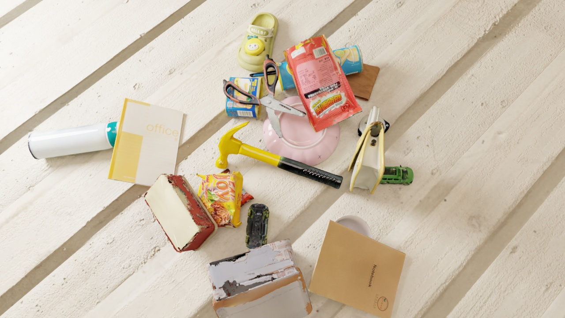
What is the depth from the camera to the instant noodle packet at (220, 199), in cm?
91.5
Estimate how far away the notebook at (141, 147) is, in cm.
96.8
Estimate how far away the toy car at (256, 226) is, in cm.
91.3
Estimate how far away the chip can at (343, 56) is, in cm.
101.8
